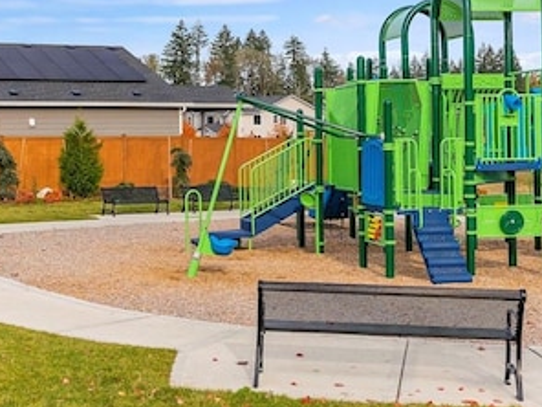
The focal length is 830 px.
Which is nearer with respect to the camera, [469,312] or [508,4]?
[469,312]

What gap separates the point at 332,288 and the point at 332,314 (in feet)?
10.1

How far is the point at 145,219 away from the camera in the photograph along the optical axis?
70.1ft

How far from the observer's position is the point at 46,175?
2661 centimetres

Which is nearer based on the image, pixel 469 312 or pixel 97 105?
pixel 469 312

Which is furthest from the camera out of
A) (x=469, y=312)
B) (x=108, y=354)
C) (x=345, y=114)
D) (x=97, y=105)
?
(x=97, y=105)

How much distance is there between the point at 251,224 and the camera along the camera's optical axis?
46.7 ft

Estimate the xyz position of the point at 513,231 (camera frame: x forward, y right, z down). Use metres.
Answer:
(12.94, 3.50, 0.39)

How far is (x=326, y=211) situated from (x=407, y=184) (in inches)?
152

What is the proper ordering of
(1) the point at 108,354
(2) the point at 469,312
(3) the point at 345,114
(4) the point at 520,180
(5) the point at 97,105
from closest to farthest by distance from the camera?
(1) the point at 108,354 → (2) the point at 469,312 → (3) the point at 345,114 → (5) the point at 97,105 → (4) the point at 520,180

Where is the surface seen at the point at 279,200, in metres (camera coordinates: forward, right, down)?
(14.81, 0.13, -0.06)

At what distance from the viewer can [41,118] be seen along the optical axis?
1153 inches

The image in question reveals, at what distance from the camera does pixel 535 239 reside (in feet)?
56.6

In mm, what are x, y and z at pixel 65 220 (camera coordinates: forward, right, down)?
(20713, -5206, 459)

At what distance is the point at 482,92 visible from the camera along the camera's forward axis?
45.9 ft

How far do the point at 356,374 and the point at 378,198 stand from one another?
5688mm

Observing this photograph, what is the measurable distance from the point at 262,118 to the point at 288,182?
51.6 m

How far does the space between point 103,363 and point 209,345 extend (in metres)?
1.24

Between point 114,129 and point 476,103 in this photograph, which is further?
point 114,129

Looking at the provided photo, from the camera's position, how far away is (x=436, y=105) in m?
12.8

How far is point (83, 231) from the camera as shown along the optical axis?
18.3 metres

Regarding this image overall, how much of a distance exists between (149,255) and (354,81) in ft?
15.5

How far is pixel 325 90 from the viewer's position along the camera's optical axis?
52.8ft
